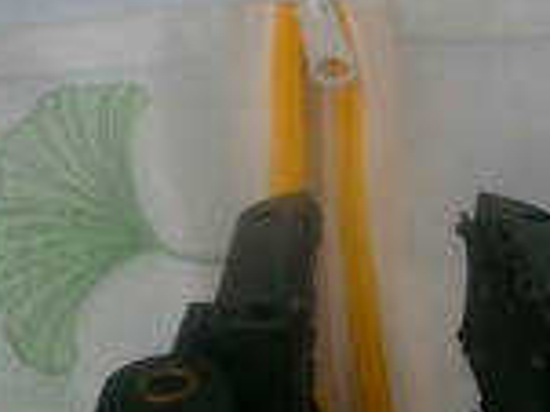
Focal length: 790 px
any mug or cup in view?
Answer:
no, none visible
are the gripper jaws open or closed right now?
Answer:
open
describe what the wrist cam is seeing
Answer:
Two black gripper fingers over white fabric with a yellow-edged zipper, a pale zipper pull at the top and a green fan-shaped leaf print on the left.
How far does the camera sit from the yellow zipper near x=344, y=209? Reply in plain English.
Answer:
Depth: 0.149 m.
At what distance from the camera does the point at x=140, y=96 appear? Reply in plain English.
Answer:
0.159 m.
